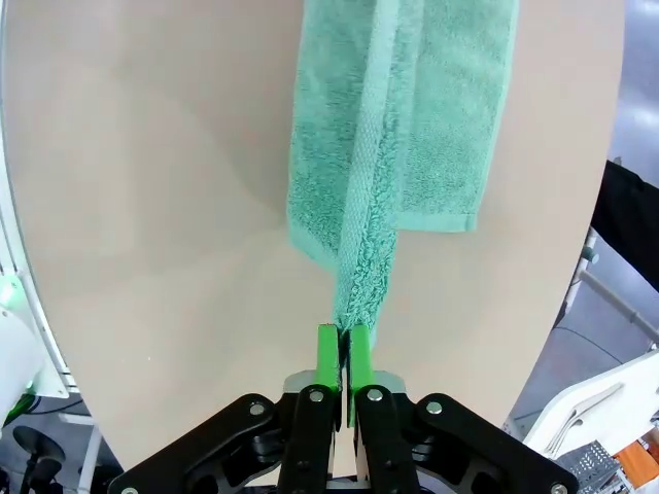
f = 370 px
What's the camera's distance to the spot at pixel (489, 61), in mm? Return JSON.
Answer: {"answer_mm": 266}
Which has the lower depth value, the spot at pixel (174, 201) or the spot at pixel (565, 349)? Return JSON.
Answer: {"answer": "spot at pixel (174, 201)"}
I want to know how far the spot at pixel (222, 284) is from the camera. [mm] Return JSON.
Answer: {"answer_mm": 313}
